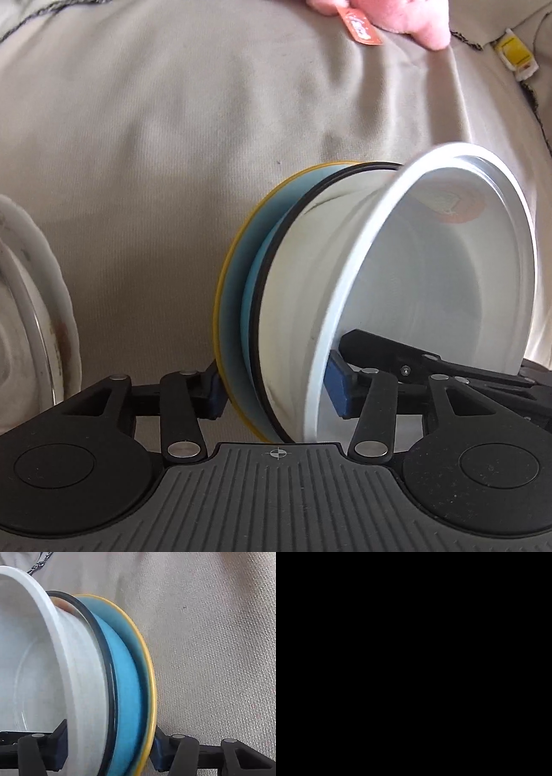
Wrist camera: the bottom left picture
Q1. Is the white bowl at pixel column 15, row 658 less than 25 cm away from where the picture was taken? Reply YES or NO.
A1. YES.

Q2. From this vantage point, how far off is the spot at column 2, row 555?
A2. 39.1 cm.

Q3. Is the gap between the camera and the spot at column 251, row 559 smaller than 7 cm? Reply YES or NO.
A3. NO.

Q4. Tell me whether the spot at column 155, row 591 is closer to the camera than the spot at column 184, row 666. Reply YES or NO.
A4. NO.

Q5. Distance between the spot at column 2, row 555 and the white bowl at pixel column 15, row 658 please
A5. 38.7 cm.

